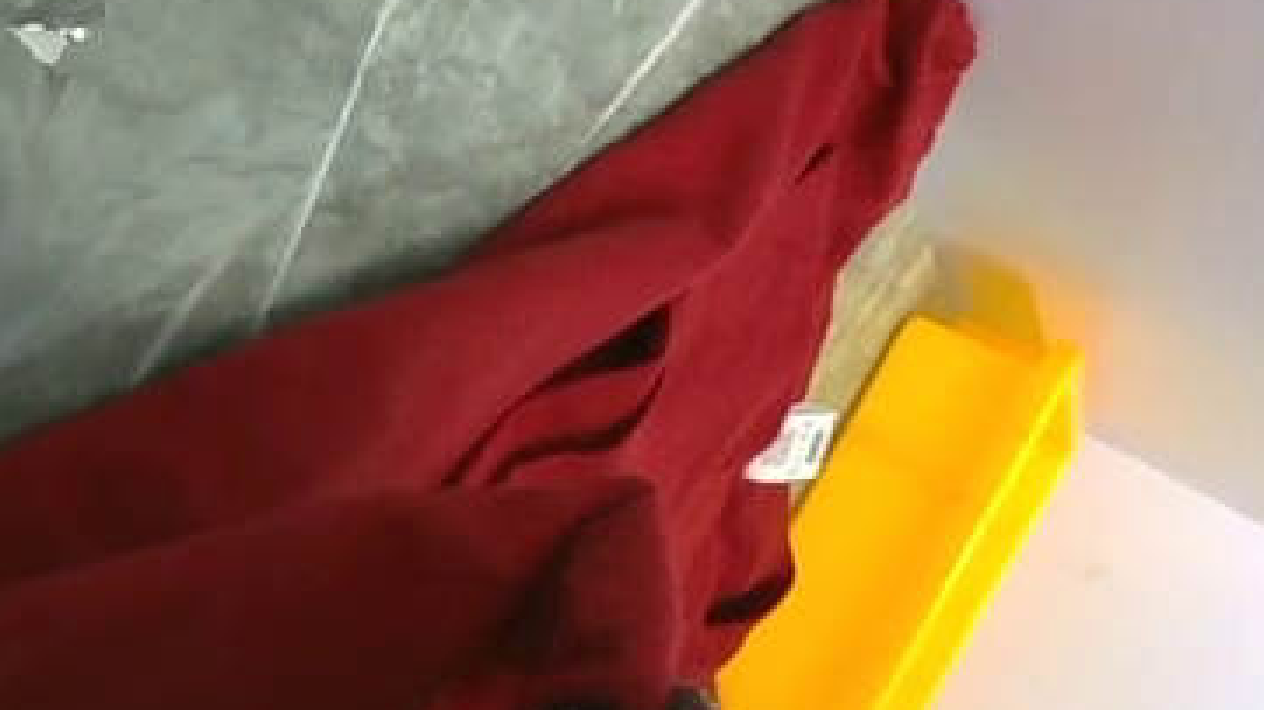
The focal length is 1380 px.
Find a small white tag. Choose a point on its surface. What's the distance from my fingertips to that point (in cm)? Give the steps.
Where the fingertips would meet: at (633, 707), depth ≈ 14.9 cm
Small white tag: at (807, 466), depth ≈ 39.4 cm
Ahead = object depth - fingertip depth = 39.4 - 14.9 = 24.5 cm
Right of the fingertips ≈ 4.0 cm
Down from the fingertips ≈ -4.0 cm
Distance = √(ahead² + right² + down²) = √(24.5² + 4.0² + (-4.0)²) = 25.1 cm
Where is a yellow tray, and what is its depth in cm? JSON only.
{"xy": [954, 445], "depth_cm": 46.6}
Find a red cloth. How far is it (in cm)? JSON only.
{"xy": [176, 655], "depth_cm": 15.9}
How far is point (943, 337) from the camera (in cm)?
47.6
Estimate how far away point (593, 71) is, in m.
0.210
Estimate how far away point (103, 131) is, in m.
0.134
